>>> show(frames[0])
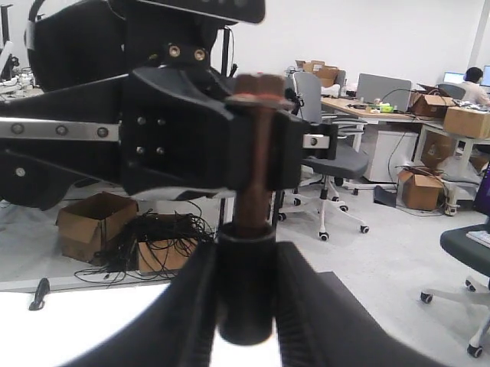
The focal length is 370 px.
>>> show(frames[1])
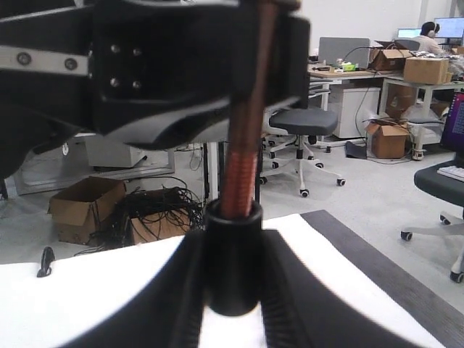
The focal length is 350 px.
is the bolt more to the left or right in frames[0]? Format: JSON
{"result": "left"}
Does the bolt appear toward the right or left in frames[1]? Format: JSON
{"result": "left"}
